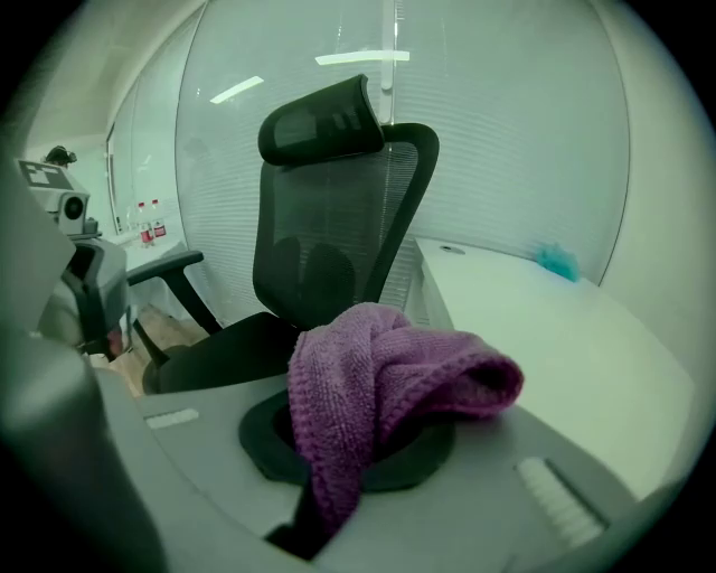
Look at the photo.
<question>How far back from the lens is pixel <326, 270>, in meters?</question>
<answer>0.398 meters</answer>
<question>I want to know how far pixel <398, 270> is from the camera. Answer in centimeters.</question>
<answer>56.4 centimeters</answer>
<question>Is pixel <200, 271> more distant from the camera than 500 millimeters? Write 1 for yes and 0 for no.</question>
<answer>1</answer>
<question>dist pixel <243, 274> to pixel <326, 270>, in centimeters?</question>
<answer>61.9 centimeters</answer>
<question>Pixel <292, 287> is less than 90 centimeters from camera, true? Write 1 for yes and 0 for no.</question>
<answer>1</answer>
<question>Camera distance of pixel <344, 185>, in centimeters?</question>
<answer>35.3 centimeters</answer>
